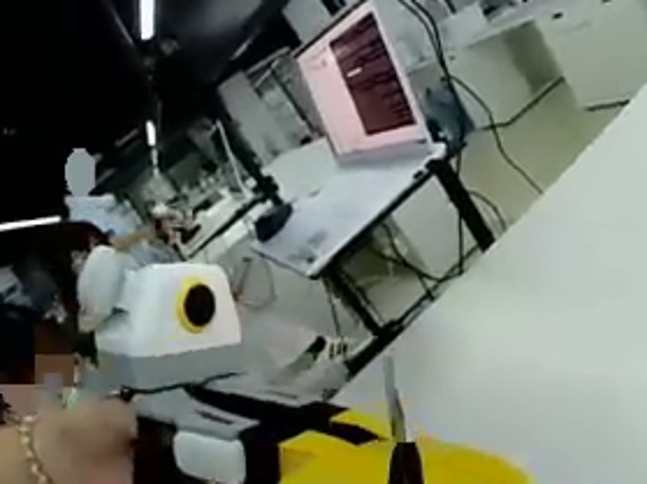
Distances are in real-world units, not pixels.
distance from the spot at pixel (420, 473) to the spot at pixel (335, 184)?
Answer: 0.80 m
What's the extra depth of the spot at pixel (284, 137) beyond the spot at pixel (420, 473)?
Answer: 5.64 m
I need to know: is the spot at pixel (335, 184) nearer the camera than the spot at pixel (585, 86) is?
Answer: Yes
